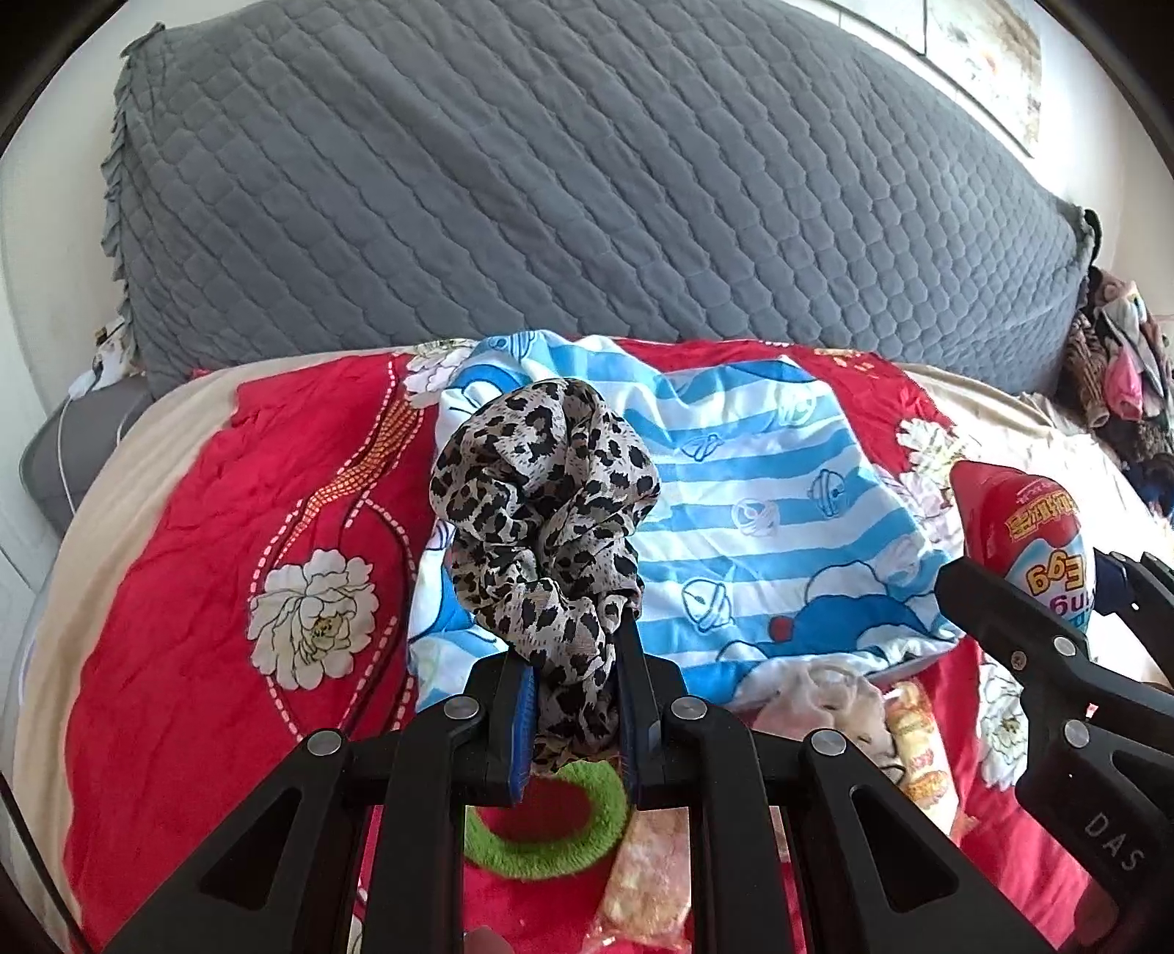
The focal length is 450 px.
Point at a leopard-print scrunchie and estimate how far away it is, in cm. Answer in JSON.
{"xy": [544, 481], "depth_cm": 11.5}
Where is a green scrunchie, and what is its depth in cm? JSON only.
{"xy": [564, 856], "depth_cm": 15.1}
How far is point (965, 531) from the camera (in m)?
0.10
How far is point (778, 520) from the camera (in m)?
0.30
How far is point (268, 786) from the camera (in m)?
0.05
